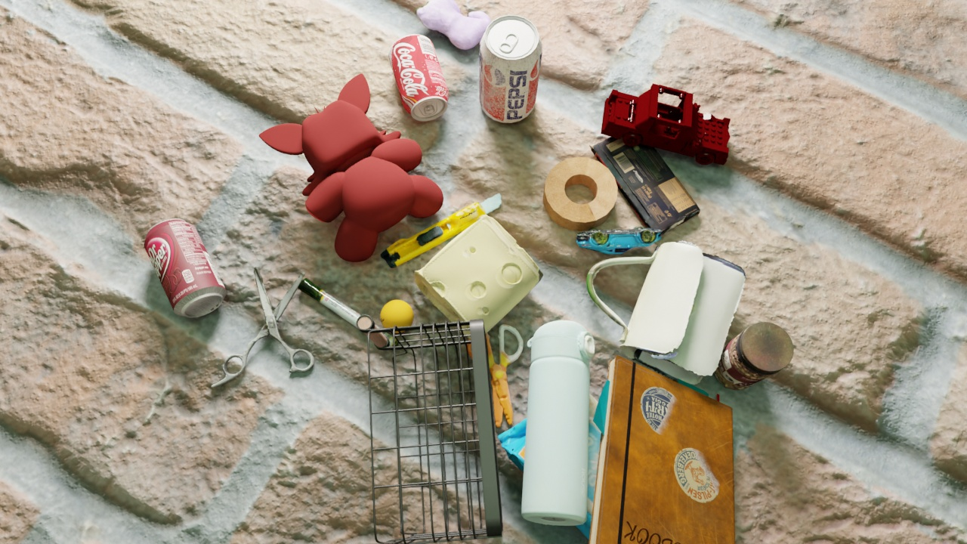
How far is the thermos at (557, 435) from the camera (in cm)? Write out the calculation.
Opposite edges: (562, 320), (553, 526)
True size parallel to the image plane: about 21.6 cm
Apparent size = sqrt((562 - 553)^2 + (526 - 320)^2) = 206 px
Focal length: about 690 px
Distance = focal length * true size / apparent size = 690 * 21.6 / 206 = 72.3 cm
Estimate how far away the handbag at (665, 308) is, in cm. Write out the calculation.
Opposite edges: (590, 269), (728, 333)
True size parallel to the image plane: about 18.2 cm
Apparent size = sqrt((728 - 590)^2 + (333 - 269)^2) = 152 px
Distance = focal length * true size / apparent size = 690 * 18.2 / 152 = 82.6 cm
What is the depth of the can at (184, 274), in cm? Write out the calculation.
Opposite edges: (162, 221), (206, 314)
True size parallel to the image plane: about 12.6 cm
Apparent size = sqrt((206 - 162)^2 + (314 - 221)^2) = 103 px
Distance = focal length * true size / apparent size = 690 * 12.6 / 103 = 84.4 cm
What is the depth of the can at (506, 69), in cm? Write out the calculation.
Opposite edges: (510, 15), (510, 123)
True size parallel to the image plane: about 14.0 cm
Apparent size = 123 - 15 = 108 px
Distance = focal length * true size / apparent size = 690 * 14.0 / 108 = 89.4 cm
